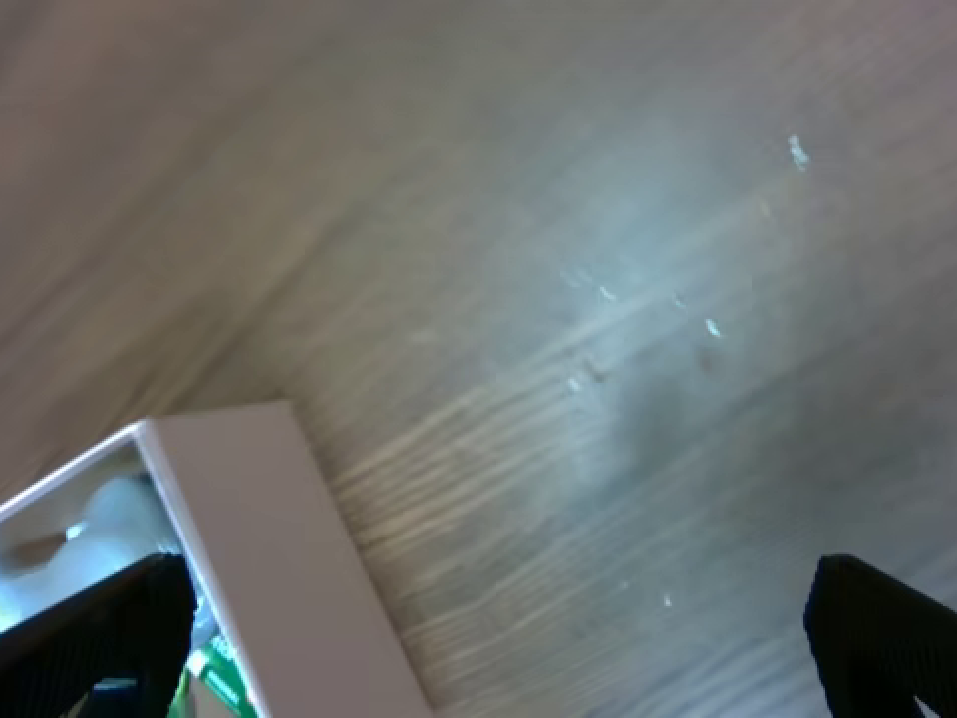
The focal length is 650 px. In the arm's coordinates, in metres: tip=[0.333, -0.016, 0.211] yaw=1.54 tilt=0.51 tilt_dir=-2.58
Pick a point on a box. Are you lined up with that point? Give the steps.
Box: pixel (272, 557)
Spot straight below the gripper: (632, 424)
Error right in the picture: about -0.154 m
Error up in the picture: about -0.060 m
Picture right, in the arm's axes = (cos(yaw), sin(yaw)) = (cos(1.54), sin(1.54)) = (0.031, 1.000)
Picture up, in the arm's axes = (-sin(yaw), cos(yaw)) = (-1.000, 0.031)
Move = error right * picture right + error up * picture up = -0.154 * (0.031, 1.000) + (-0.060) * (-1.000, 0.031) = (0.055, -0.156) m
Target = tip + move = (0.333, -0.016) + (0.055, -0.156) = (0.388, -0.172) m
Distance to move = sqrt(0.055^2 + (-0.156)^2) = 0.165 m
Lined up (within 0.02 m)? 0.165 >= 0.02, so no
